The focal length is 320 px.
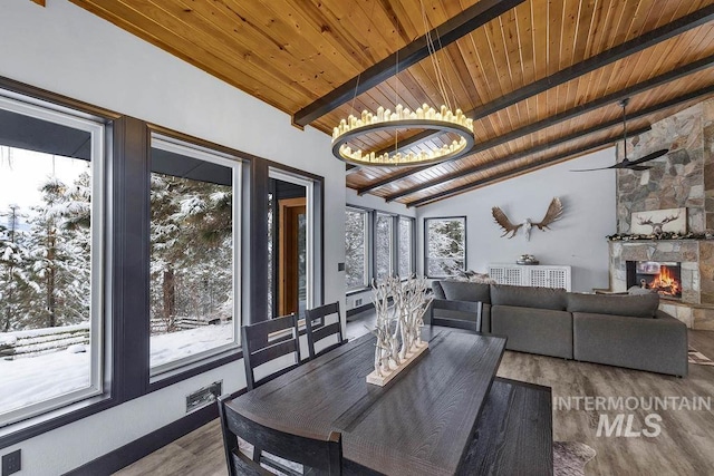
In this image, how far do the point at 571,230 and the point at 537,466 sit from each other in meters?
7.63

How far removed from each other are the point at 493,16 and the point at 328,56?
1245 mm

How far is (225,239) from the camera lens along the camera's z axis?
9.53 ft

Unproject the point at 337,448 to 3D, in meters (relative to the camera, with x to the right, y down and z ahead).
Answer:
(-0.04, 0.47, 0.71)

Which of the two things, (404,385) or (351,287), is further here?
(351,287)

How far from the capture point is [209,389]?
2531 millimetres

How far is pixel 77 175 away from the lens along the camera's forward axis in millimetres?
1984

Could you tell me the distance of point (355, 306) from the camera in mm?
6629

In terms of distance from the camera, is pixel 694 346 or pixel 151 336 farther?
pixel 694 346

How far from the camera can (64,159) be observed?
196cm

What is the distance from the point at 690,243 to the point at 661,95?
243cm

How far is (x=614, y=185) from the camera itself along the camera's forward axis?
7145 millimetres

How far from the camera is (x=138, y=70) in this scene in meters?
2.11

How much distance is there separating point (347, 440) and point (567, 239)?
828cm

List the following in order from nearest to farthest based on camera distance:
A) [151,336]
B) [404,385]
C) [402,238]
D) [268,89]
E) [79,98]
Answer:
[404,385] < [79,98] < [151,336] < [268,89] < [402,238]

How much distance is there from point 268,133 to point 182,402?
7.91ft

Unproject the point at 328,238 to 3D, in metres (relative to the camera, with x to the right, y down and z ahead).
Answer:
(-0.35, 0.00, 3.93)

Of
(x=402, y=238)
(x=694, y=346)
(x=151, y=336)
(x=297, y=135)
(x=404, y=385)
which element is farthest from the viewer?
(x=402, y=238)

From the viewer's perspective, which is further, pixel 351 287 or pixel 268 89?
pixel 351 287

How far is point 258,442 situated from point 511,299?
4.00 meters

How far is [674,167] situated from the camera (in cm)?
560

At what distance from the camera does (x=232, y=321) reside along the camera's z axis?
2.93 meters

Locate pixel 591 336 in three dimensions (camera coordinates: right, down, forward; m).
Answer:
(2.68, 1.12, 3.64)
